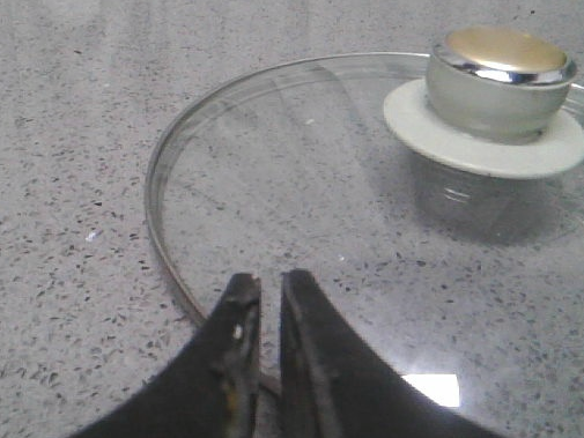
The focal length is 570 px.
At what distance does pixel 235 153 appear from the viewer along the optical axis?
248 millimetres

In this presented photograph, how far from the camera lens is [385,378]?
0.076 metres

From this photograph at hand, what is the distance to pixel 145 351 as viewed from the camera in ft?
0.531

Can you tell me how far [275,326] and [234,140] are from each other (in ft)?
0.355

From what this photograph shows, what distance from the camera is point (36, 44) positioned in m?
0.324

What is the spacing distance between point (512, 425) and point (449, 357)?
2.3 centimetres

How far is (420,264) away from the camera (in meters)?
0.200

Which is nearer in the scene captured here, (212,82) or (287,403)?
(287,403)

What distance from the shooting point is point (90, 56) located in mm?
316

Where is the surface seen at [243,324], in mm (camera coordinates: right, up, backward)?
(-8, -16, -90)

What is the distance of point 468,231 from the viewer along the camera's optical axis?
21.6 centimetres

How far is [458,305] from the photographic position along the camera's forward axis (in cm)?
18.6

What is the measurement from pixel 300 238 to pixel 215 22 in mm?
225

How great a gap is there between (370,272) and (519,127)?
6.9 cm

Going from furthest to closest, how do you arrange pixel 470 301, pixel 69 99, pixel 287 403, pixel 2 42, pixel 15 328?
pixel 2 42
pixel 69 99
pixel 470 301
pixel 15 328
pixel 287 403

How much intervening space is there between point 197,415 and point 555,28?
427mm

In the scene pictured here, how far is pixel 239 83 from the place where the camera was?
30.3 cm

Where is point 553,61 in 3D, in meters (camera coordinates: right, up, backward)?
(0.085, 0.052, -0.188)

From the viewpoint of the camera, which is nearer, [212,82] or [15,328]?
[15,328]

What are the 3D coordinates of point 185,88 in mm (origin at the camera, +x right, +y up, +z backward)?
(-56, 69, -294)

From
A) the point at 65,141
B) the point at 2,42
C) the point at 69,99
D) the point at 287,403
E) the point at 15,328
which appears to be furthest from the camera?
the point at 2,42

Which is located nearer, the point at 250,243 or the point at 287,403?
the point at 287,403

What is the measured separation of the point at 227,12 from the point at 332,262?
260 mm
